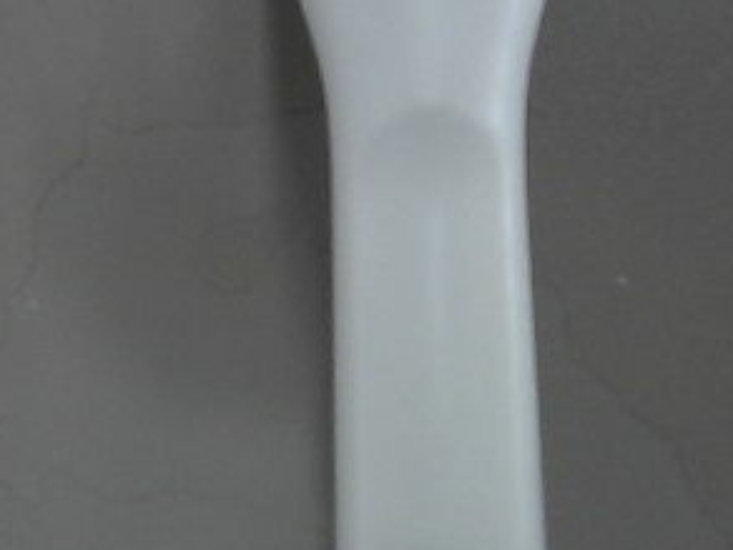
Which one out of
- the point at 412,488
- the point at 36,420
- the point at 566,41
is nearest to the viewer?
the point at 412,488

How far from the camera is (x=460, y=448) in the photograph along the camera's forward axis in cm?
13.9

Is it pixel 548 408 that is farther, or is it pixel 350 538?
pixel 548 408

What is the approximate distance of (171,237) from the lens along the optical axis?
8.62 inches

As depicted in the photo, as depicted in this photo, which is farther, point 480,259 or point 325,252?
point 325,252

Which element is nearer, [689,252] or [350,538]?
[350,538]

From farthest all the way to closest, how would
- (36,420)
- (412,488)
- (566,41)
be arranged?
(36,420) → (566,41) → (412,488)

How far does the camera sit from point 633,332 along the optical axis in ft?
0.708

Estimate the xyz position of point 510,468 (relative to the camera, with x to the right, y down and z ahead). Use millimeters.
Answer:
(17, 22, 139)

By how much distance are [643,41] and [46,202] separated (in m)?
0.115

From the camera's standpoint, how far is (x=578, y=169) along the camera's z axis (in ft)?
0.692

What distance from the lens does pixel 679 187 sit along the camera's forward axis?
0.210 meters

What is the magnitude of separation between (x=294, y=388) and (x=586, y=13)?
8.8 cm

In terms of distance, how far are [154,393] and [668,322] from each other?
0.319ft

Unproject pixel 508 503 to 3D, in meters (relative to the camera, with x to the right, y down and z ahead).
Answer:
(0.016, 0.026, 0.139)

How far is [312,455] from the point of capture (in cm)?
22.5

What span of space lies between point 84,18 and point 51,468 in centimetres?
8.7

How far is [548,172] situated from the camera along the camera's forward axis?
0.211 meters

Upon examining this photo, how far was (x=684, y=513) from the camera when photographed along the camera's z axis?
0.221 metres

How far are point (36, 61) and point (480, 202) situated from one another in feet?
0.358

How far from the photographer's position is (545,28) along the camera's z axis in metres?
0.206

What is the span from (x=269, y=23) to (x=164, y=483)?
90mm

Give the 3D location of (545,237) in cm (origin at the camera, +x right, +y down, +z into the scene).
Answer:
(3.3, -0.7, 21.4)
